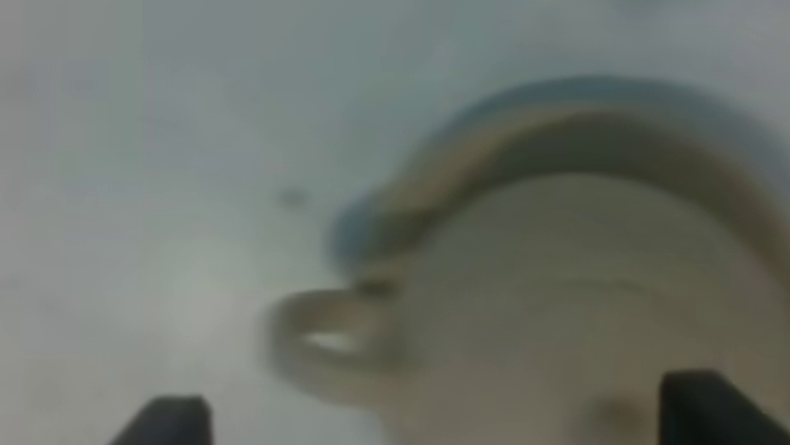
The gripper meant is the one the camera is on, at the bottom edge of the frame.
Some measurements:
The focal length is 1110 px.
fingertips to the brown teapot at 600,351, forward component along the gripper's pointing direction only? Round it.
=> 0.11 m
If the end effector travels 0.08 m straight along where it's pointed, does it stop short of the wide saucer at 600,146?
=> Yes
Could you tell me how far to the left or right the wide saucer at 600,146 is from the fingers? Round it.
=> Right 0.05 m
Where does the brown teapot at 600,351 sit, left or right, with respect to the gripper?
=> Right
